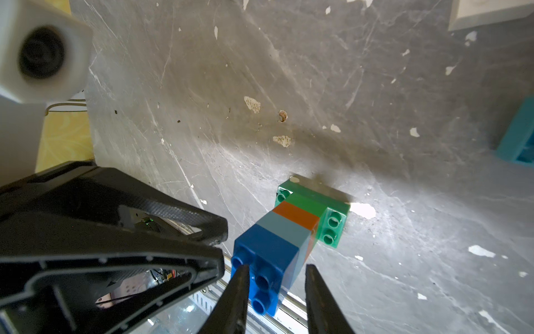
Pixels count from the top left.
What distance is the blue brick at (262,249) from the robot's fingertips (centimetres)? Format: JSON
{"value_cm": 1.4}

